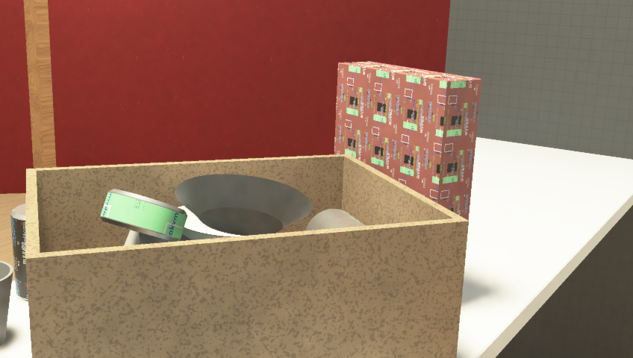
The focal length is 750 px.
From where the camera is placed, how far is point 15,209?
900 millimetres

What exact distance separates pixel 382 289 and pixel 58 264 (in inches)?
11.52

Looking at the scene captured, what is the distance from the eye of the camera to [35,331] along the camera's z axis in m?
0.600

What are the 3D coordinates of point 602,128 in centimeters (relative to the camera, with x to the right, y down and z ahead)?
(71.5, -12.6, 186.6)

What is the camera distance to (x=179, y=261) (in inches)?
24.73

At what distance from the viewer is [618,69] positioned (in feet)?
5.972

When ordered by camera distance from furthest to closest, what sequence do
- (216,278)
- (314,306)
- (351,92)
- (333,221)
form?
1. (351,92)
2. (333,221)
3. (314,306)
4. (216,278)

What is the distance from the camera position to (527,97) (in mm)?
1954

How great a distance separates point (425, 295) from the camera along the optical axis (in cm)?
72.5

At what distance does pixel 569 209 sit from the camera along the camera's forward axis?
1.391 m

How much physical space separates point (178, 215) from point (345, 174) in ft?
0.934

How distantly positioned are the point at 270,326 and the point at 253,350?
27 millimetres

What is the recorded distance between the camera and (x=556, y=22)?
187.8cm

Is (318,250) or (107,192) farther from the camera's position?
(107,192)

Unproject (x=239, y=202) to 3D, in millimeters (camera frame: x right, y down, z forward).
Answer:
(-75, 23, 731)

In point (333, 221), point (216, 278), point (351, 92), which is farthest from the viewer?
point (351, 92)

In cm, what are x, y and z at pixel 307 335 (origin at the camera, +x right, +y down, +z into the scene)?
(-0.9, 14.5, 69.0)

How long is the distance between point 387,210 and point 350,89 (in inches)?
7.74

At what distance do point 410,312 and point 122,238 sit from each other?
1.233 feet

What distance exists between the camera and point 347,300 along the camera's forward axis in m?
0.696

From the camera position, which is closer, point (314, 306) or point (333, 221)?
point (314, 306)

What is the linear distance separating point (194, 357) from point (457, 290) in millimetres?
264
